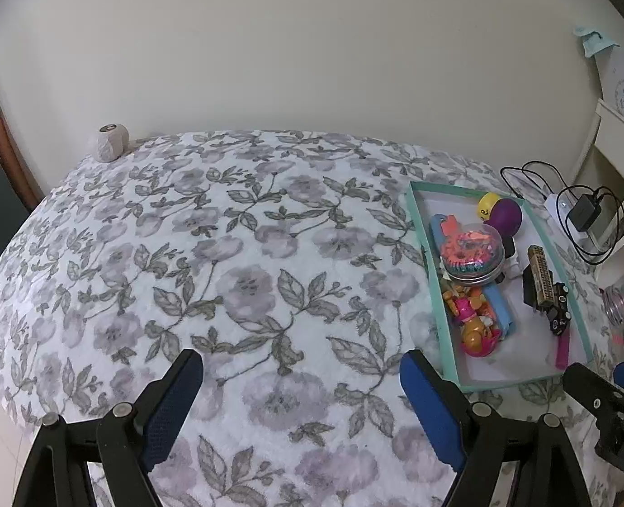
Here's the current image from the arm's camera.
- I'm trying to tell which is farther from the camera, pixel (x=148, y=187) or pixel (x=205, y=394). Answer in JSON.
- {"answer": "pixel (x=148, y=187)"}
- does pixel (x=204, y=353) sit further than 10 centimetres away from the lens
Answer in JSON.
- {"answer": true}
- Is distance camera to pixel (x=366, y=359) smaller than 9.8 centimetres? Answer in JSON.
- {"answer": false}
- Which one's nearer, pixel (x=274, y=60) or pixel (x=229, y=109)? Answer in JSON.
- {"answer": "pixel (x=274, y=60)"}
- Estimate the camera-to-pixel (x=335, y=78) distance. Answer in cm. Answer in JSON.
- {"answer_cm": 48.4}
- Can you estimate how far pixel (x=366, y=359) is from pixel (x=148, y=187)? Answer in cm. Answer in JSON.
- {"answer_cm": 45.9}
